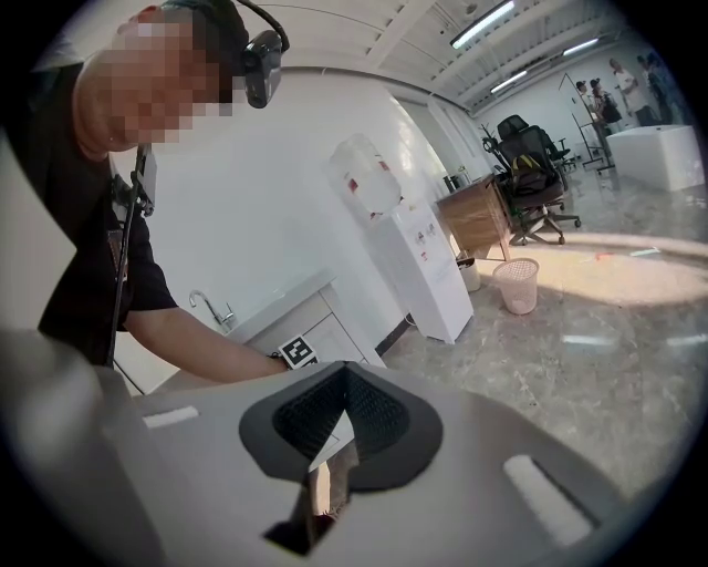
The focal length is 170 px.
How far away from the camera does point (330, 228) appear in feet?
3.577

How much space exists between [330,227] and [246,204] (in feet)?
1.815

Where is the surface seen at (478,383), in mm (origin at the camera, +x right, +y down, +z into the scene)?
(601, 472, 595)

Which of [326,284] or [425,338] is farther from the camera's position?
[425,338]

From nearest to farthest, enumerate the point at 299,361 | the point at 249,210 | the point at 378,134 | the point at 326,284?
the point at 299,361 < the point at 326,284 < the point at 249,210 < the point at 378,134

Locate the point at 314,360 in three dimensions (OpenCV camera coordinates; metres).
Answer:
(-0.081, 0.184, 0.370)

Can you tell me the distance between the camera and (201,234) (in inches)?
29.68

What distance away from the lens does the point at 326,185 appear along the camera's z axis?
1.098 meters

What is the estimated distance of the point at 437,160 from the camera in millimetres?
1776

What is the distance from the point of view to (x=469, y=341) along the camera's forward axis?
0.836 meters

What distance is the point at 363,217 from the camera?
1205 millimetres

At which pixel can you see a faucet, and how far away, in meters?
[210, 307], 0.754 meters

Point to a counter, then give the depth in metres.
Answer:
[291, 297], 0.477 metres

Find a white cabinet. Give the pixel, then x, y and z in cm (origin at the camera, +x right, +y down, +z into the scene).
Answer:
(339,332), at (-3.6, 17.8, 57.6)

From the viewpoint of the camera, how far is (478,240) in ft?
4.315

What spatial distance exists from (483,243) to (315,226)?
58.32 inches

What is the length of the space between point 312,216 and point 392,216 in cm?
54.4

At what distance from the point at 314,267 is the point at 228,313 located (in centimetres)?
57.0

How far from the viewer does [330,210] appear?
1099mm

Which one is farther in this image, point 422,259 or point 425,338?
point 425,338
